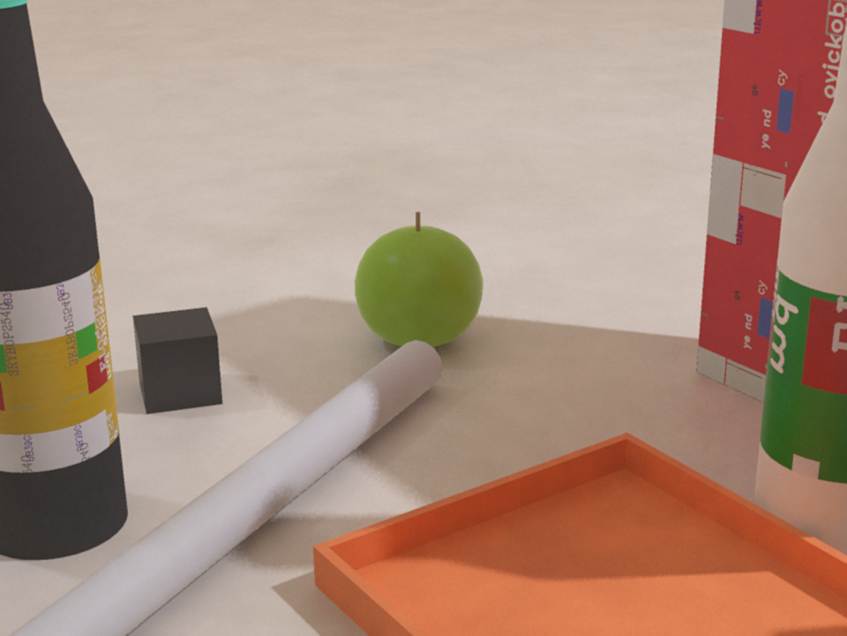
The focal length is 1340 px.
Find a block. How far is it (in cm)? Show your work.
Position in the image: (177, 359)
Edge pixels: (173, 311), (184, 409)
Size in pixels = √((184 - 173)² + (409 - 311)²) = 99 px
True size ≈ 5.0 cm
Distance = focal length · true size / size in pixels = 1340 · 5.0 / 99 = 67.7 cm
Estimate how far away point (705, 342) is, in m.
0.677
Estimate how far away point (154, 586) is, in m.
0.485
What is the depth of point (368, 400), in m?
0.611
